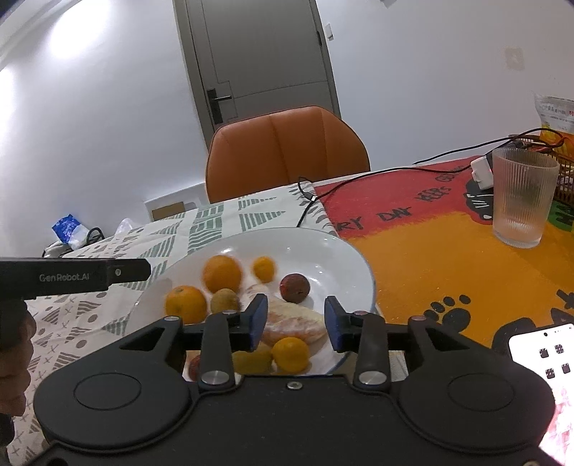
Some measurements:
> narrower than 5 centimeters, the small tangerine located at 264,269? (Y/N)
Y
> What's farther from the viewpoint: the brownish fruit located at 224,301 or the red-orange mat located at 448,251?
The red-orange mat
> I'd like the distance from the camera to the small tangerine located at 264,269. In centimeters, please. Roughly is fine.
Around 24 centimeters
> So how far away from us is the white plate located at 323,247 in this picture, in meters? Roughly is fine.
Around 0.25 meters
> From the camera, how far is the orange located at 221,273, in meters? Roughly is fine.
Around 0.23 meters
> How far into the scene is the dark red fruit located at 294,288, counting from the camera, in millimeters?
Around 216 millimeters
